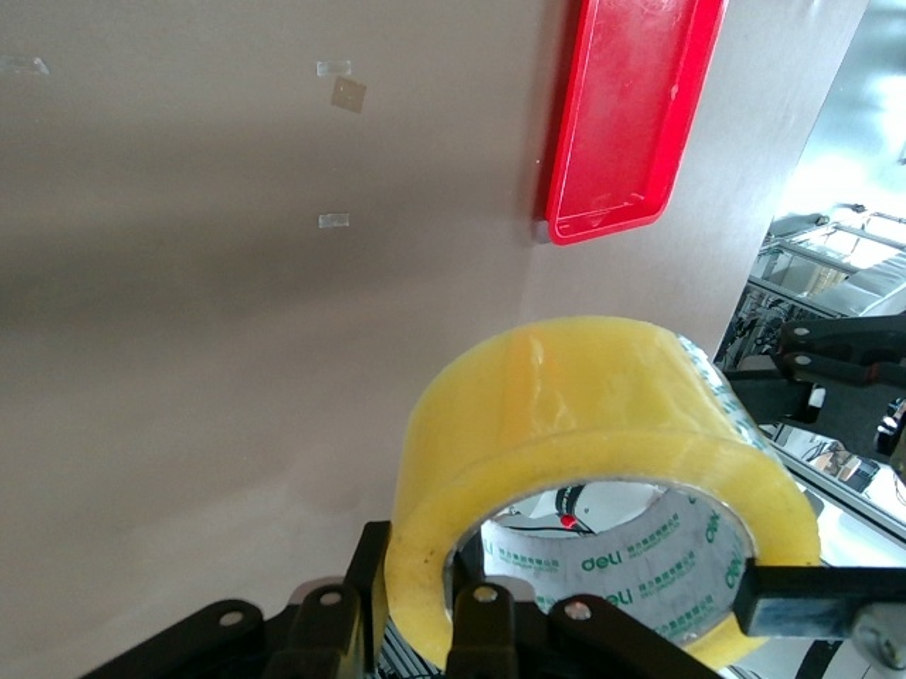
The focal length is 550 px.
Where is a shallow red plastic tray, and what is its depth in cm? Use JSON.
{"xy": [643, 50], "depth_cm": 68.1}
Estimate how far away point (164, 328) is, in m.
0.470
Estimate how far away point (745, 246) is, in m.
1.193
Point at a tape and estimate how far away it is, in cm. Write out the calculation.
Pixel: (564, 402)
Opposite edges: (397, 490), (800, 493)
Apparent size = √((800 − 397)² + (493 − 490)²) = 403 px
Physical size ≈ 9.6 cm
Depth = focal length × physical size ÷ apparent size = 550 × 9.6 ÷ 403 = 13.1 cm
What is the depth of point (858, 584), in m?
0.135
